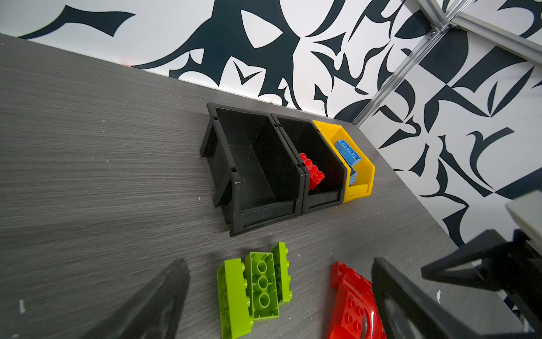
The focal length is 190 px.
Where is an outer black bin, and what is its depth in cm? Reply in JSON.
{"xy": [258, 174], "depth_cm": 35.9}
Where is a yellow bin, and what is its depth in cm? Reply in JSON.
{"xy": [334, 133], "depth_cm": 50.1}
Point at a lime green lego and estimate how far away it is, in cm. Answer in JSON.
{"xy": [279, 251], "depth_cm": 24.6}
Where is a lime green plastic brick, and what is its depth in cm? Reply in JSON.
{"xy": [260, 267], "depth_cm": 23.5}
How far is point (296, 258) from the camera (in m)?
0.29
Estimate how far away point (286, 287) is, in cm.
22.3
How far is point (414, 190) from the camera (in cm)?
76.9
